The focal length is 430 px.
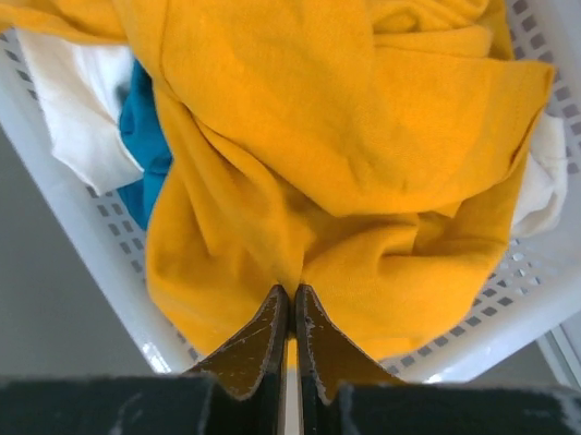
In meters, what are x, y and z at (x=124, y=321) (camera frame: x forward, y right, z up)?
(0.196, -0.076, -0.048)

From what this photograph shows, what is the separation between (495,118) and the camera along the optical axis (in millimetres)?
170

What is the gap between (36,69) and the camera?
7.64 inches

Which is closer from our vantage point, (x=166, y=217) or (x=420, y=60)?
(x=420, y=60)

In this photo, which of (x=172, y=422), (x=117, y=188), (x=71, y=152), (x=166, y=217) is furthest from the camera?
(x=117, y=188)

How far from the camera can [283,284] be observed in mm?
150

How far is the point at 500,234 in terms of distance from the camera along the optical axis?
0.673ft

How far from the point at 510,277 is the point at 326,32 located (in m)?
0.18

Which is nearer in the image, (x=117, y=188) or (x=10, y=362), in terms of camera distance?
(x=117, y=188)

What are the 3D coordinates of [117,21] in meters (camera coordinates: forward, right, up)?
(0.153, -0.060, 0.068)

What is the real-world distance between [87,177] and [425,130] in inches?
5.77

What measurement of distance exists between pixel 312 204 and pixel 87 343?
0.21 meters

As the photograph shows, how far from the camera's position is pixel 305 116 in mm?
143

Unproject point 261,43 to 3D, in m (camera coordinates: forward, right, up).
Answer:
(0.131, -0.009, 0.052)

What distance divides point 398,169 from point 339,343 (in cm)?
8.2

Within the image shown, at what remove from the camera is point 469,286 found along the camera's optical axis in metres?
0.18

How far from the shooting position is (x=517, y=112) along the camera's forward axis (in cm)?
17.9

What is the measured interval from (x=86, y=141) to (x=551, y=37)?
235 millimetres

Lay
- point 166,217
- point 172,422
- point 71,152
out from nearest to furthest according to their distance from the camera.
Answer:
point 172,422 < point 166,217 < point 71,152

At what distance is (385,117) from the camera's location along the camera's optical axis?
14.4 cm

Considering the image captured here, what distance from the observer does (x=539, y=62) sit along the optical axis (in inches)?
7.05

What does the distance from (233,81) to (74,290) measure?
22.5cm

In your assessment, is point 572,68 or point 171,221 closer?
point 171,221
